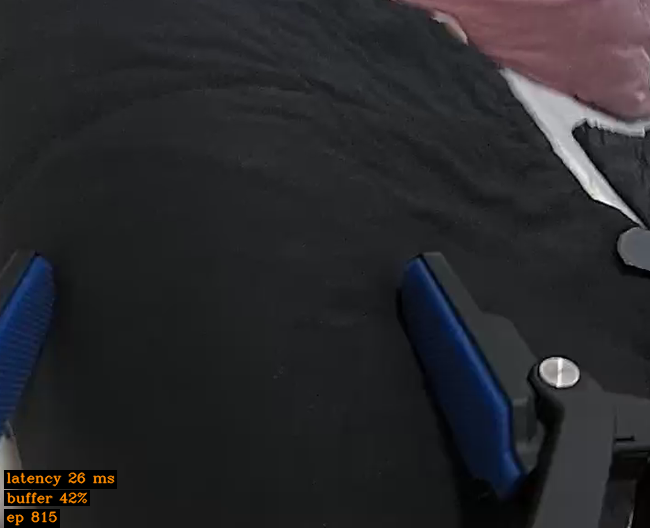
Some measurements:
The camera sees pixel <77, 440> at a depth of 103 mm.
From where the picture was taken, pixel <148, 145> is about 133 mm away.
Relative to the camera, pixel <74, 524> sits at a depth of 99 mm.
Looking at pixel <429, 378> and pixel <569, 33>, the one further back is pixel <569, 33>.
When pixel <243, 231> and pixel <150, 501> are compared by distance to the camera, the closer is pixel <150, 501>.
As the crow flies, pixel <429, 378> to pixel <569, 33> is 675 mm.
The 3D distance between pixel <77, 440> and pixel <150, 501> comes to 22 mm.
